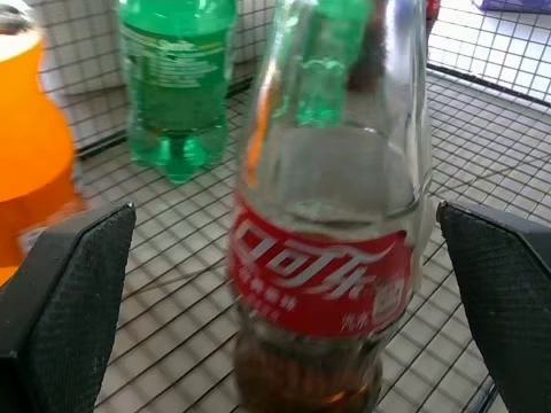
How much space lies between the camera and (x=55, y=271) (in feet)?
0.211

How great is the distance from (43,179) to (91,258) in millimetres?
98

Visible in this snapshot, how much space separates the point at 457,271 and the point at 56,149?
0.134 meters

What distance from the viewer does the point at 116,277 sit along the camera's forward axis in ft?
0.280

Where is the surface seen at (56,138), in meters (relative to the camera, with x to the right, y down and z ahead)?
(-0.078, -0.024, 0.154)

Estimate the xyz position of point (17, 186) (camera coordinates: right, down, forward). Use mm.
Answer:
(-90, -7, 151)

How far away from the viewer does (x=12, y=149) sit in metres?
0.143

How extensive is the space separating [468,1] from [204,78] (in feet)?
1.643

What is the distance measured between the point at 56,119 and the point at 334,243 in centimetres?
11.4

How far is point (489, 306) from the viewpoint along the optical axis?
81mm

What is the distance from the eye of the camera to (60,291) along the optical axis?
2.46 inches

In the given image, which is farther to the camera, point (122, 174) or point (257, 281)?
point (122, 174)

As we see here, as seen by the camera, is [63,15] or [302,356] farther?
[63,15]

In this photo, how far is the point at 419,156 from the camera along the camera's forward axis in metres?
0.102

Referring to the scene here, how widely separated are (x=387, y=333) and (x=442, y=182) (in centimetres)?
18.8

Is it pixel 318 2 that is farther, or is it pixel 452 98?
pixel 452 98

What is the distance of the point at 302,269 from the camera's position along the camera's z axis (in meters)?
0.106

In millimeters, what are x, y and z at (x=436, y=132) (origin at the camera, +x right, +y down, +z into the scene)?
(121, -56, 343)

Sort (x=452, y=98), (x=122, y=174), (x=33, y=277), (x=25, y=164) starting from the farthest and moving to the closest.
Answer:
(x=452, y=98), (x=122, y=174), (x=25, y=164), (x=33, y=277)

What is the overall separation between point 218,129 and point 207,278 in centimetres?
9.3

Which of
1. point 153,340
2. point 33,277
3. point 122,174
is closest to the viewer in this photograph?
point 33,277

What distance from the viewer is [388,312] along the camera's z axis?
0.116 metres

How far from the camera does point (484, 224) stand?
86 millimetres
